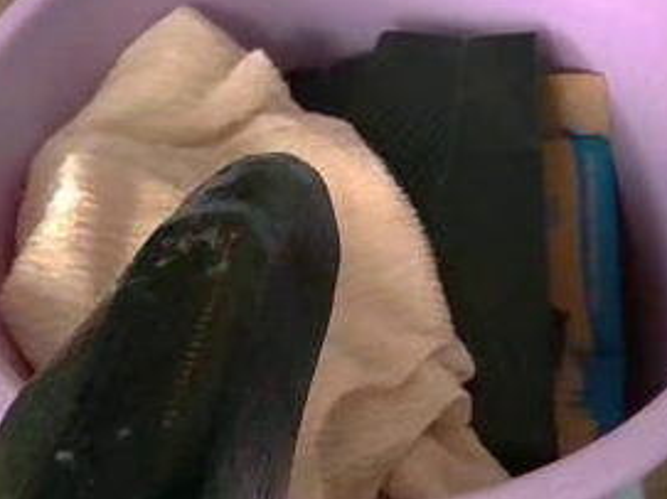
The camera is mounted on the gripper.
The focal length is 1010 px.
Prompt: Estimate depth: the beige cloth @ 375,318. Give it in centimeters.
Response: About 39.2cm.

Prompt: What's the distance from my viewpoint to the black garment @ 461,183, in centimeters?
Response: About 43.7cm.

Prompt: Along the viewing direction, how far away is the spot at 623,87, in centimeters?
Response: About 45.6cm.

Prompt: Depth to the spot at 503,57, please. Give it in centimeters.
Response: About 46.7cm.

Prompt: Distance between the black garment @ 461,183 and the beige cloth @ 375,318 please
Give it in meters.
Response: About 0.081m.

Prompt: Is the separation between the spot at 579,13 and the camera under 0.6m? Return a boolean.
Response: True

